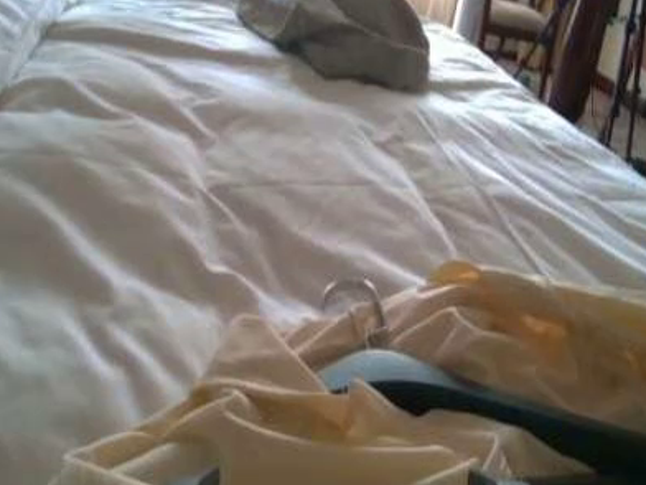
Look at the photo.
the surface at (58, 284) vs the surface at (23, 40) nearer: the surface at (58, 284)
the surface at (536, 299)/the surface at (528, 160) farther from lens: the surface at (528, 160)
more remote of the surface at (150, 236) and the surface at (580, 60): the surface at (580, 60)
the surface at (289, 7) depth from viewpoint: 123.5 cm
